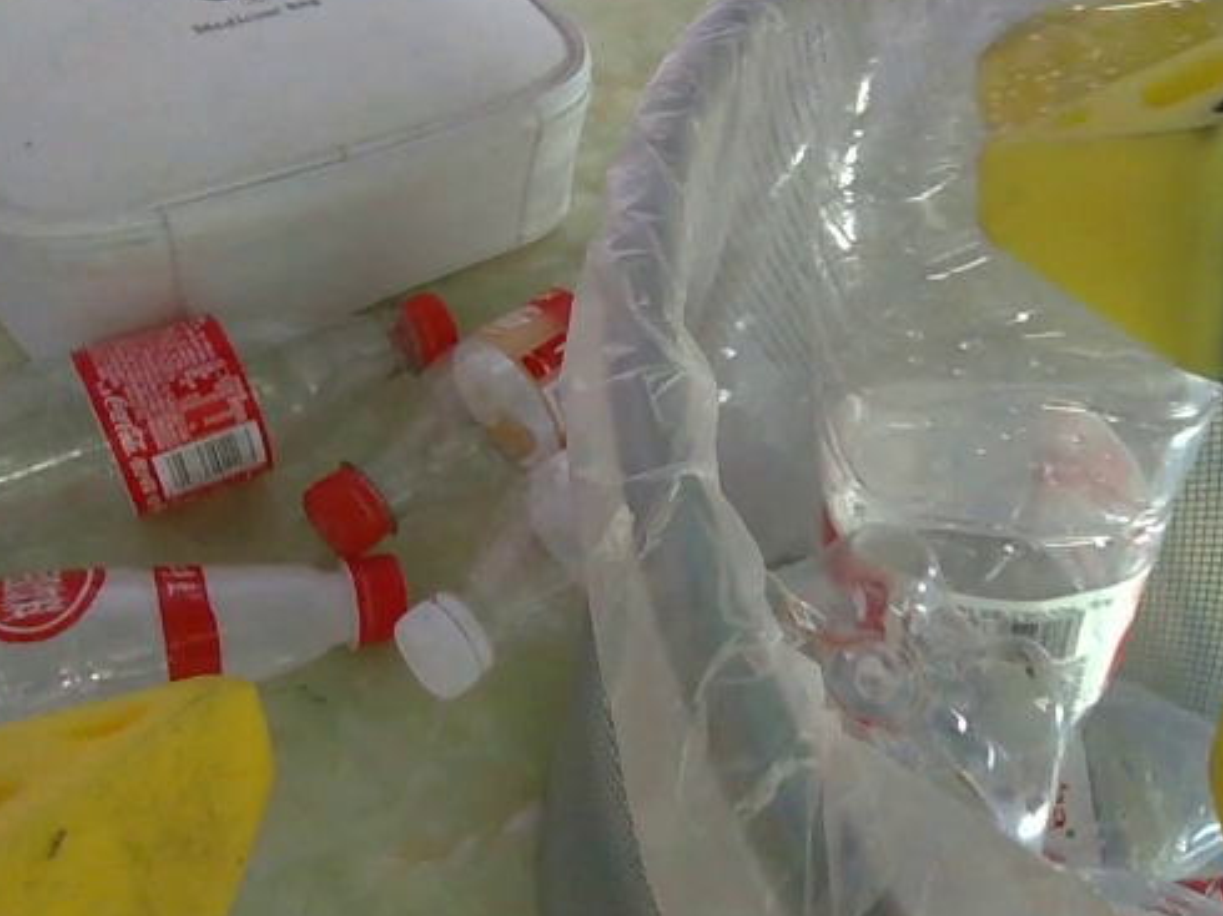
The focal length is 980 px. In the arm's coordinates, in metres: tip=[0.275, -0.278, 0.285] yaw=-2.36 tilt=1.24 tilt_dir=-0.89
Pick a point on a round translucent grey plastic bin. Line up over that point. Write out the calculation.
Round translucent grey plastic bin: pixel (640, 487)
Going straight down, the gripper lands: below the picture
Error right in the picture: about -0.013 m
Error up in the picture: about 0.013 m
Picture right, in the arm's axes = (cos(yaw), sin(yaw)) = (cos(-2.36), sin(-2.36)) = (-0.710, -0.704)
Picture up, in the arm's axes = (-sin(yaw), cos(yaw)) = (0.704, -0.710)
Move = error right * picture right + error up * picture up = -0.013 * (-0.710, -0.704) + 0.013 * (0.704, -0.710) = (0.018, 0.000) m
New position = tip + move = (0.275, -0.278) + (0.018, 0.000) = (0.293, -0.278) m
Distance to move = sqrt(0.018^2 + 0.000^2) = 0.018 m
Lined up to begin with (within 0.02 m)? 0.018 < 0.02, so yes
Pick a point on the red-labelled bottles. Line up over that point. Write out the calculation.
Red-labelled bottles: pixel (165, 418)
Going straight down, the gripper lands: below the picture
Error right in the picture: about -0.139 m
Error up in the picture: about 0.154 m
Picture right, in the arm's axes = (cos(yaw), sin(yaw)) = (cos(-2.36), sin(-2.36)) = (-0.710, -0.704)
Picture up, in the arm's axes = (-sin(yaw), cos(yaw)) = (0.704, -0.710)
Move = error right * picture right + error up * picture up = -0.139 * (-0.710, -0.704) + 0.154 * (0.704, -0.710) = (0.207, -0.011) m
New position = tip + move = (0.275, -0.278) + (0.207, -0.011) = (0.482, -0.289) m
Distance to move = sqrt(0.207^2 + (-0.011)^2) = 0.207 m
Lined up to begin with (within 0.02 m)? 0.207 >= 0.02, so no
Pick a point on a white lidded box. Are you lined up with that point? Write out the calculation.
White lidded box: pixel (253, 63)
Going straight down, the gripper lands: below the picture
Error right in the picture: about -0.155 m
Error up in the picture: about 0.297 m
Picture right, in the arm's axes = (cos(yaw), sin(yaw)) = (cos(-2.36), sin(-2.36)) = (-0.710, -0.704)
Picture up, in the arm's axes = (-sin(yaw), cos(yaw)) = (0.704, -0.710)
Move = error right * picture right + error up * picture up = -0.155 * (-0.710, -0.704) + 0.297 * (0.704, -0.710) = (0.319, -0.102) m
New position = tip + move = (0.275, -0.278) + (0.319, -0.102) = (0.594, -0.380) m
Distance to move = sqrt(0.319^2 + (-0.102)^2) = 0.335 m
Lined up (within 0.02 m)? 0.335 >= 0.02, so no
